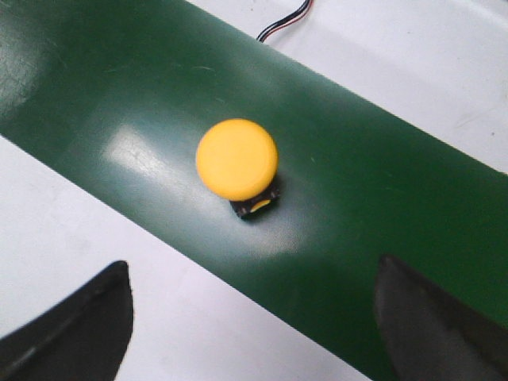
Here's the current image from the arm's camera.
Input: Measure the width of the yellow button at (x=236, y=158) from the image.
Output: roughly 3.6cm
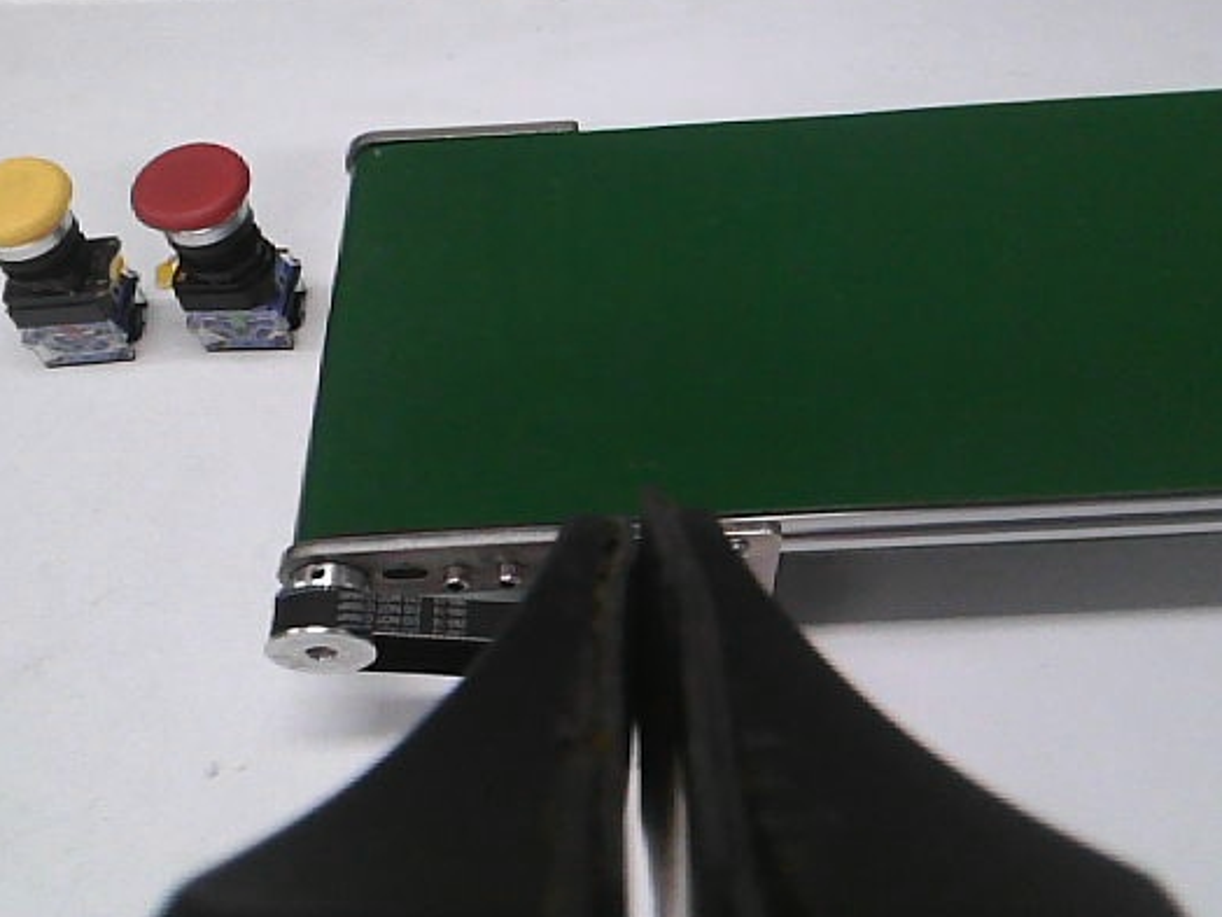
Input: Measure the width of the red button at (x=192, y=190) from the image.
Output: roughly 3.7cm
